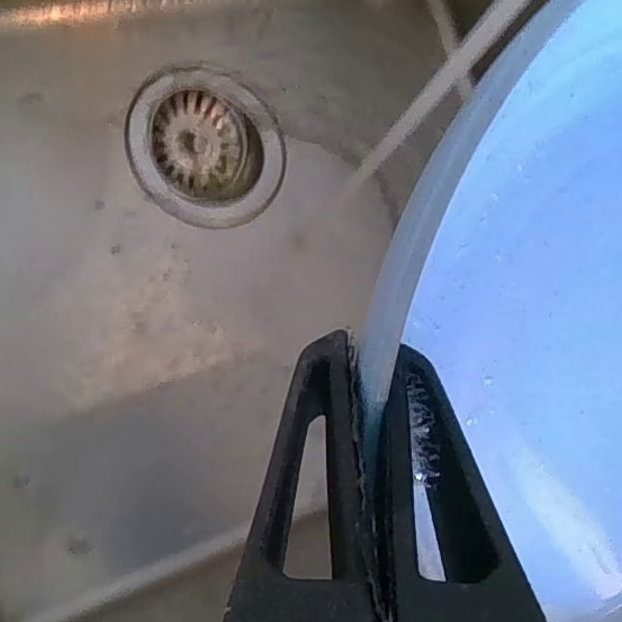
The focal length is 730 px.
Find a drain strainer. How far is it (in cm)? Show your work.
Pixel: (205, 138)
Opposite edges: (143, 86), (264, 208)
Size in pixels = √((264 − 143)² + (208 − 86)²) = 172 px
Real size ≈ 11.9 cm
Depth = focal length × real size / size in pixels = 730 × 11.9 / 172 = 50.5 cm
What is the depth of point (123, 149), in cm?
49.7
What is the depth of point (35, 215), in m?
0.469
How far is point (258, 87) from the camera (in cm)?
54.6
